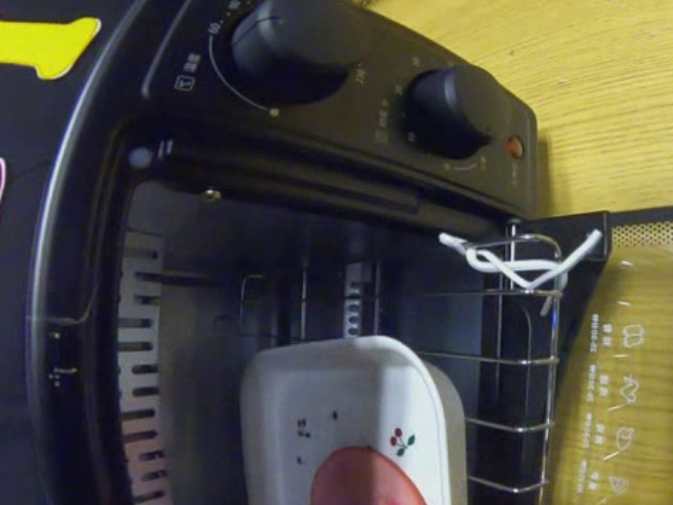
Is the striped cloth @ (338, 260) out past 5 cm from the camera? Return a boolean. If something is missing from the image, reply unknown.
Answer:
unknown
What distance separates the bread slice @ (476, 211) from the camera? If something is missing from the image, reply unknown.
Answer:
unknown
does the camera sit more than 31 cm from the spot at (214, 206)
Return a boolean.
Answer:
false
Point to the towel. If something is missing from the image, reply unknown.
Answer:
unknown
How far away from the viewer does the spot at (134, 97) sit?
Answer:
9.7 cm
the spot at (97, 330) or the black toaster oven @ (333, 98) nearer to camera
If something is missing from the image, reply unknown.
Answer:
the spot at (97, 330)
